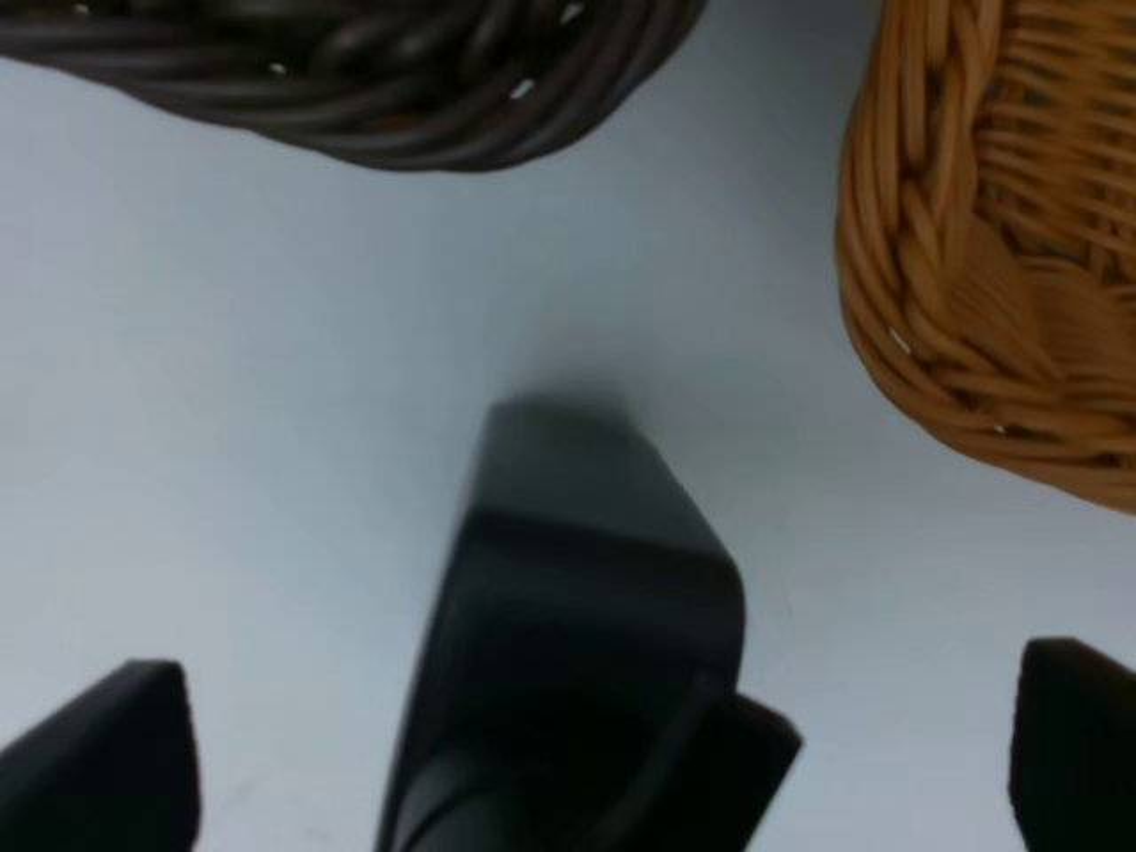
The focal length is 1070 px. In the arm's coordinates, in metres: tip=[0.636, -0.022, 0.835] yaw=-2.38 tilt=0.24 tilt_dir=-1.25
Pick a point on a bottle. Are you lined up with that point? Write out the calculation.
Bottle: pixel (568, 606)
Going straight down, the gripper lands at: (608, 706)
Gap right in the image ≈ -0.004 m
Gap up in the image ≈ 0.011 m
Image right, in the arm's axes = (cos(yaw), sin(yaw)) = (cos(-2.38), sin(-2.38)) = (-0.724, -0.690)
Image up, in the arm's axes = (-sin(yaw), cos(yaw)) = (0.690, -0.724)
Move = gap right × image right + gap up × image up = -0.004 × (-0.724, -0.690) + 0.011 × (0.690, -0.724) = (0.010, -0.005) m
New position = tip + move = (0.636, -0.022) + (0.010, -0.005) = (0.646, -0.027) m
Length of the move = √(0.010² + (-0.005)²) = 0.011 m
Lined up (within 0.02 m)? 0.011 < 0.02, so yes
